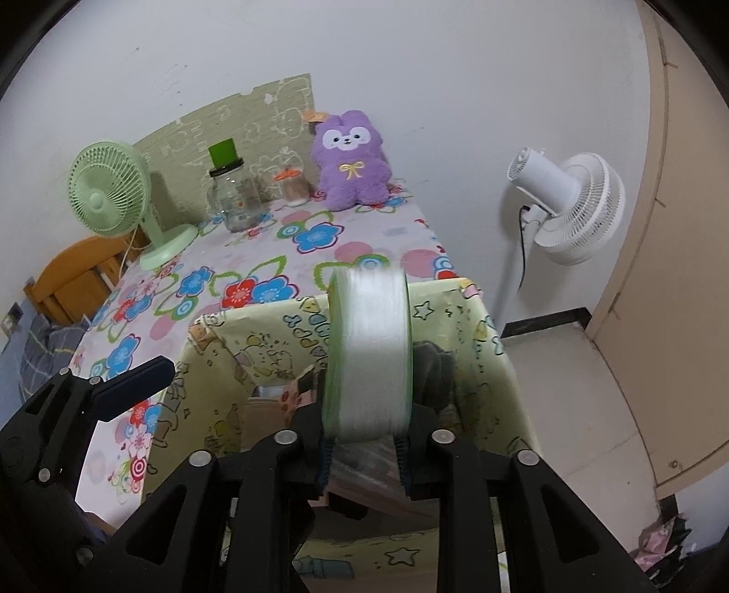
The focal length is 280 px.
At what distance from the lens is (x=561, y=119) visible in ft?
1.530

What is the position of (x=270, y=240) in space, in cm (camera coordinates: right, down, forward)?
(-16.0, -12.6, 46.1)

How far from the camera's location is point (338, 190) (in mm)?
475

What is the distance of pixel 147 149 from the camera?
455 millimetres

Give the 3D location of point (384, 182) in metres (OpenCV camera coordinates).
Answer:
(0.043, -0.246, 0.490)

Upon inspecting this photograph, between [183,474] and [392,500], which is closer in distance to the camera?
[183,474]

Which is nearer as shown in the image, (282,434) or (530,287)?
(282,434)

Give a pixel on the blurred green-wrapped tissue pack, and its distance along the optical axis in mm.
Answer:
[369, 347], 75 mm

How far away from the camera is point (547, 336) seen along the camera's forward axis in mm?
1072

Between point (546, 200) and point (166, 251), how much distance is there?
2.729ft

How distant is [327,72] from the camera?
421 millimetres

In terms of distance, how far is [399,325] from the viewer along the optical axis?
78 mm

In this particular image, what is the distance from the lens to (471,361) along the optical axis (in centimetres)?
15.5

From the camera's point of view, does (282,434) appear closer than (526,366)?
Yes

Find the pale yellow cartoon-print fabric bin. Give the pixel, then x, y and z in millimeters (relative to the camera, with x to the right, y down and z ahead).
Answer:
(496,365), at (68, 27, 129)

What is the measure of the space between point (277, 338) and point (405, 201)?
405 millimetres

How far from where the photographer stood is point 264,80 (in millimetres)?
413

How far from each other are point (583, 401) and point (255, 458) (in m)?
1.228

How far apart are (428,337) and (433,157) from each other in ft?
1.811
